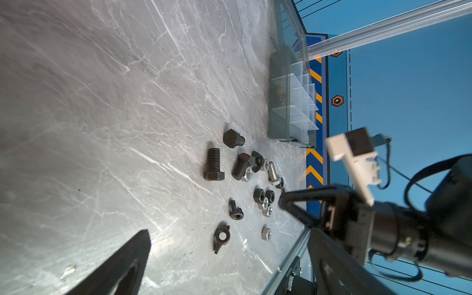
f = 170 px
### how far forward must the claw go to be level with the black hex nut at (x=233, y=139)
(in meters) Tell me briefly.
0.159 m from the fingertips.

